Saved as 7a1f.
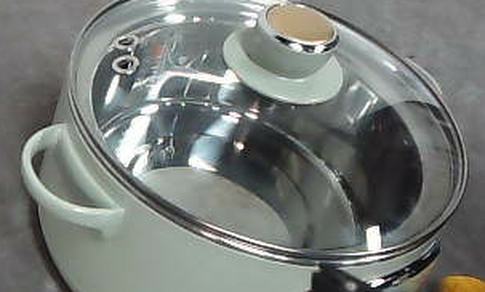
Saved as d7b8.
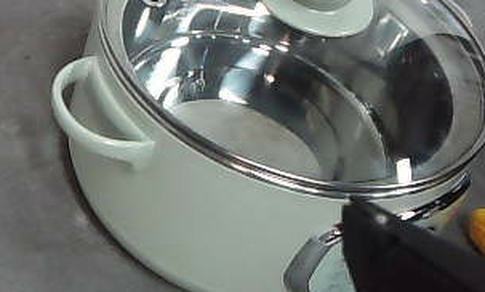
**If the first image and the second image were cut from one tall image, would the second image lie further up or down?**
down

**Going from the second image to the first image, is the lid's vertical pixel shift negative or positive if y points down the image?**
positive

